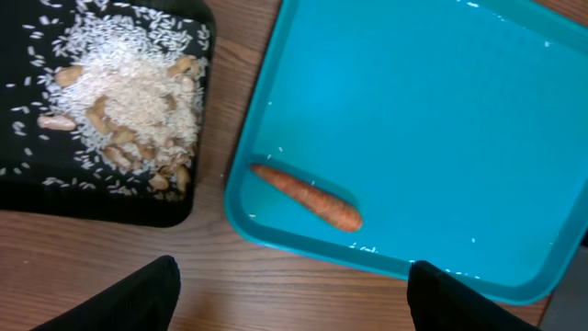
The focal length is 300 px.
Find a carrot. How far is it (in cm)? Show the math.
Position in the image: (327, 206)
Opposite edges: (254, 164), (360, 226)
Size in pixels = √((360 − 254)² + (226 − 164)²) = 123 px
Actual size ≈ 11.9 cm
Distance = focal length × actual size ÷ size in pixels = 300 × 11.9 ÷ 123 = 29.0 cm
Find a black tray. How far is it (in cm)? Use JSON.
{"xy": [70, 201], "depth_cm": 26.7}
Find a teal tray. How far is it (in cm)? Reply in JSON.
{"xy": [419, 109], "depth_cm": 30.0}
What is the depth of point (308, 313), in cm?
34.0
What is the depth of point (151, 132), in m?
0.25
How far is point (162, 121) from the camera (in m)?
0.26
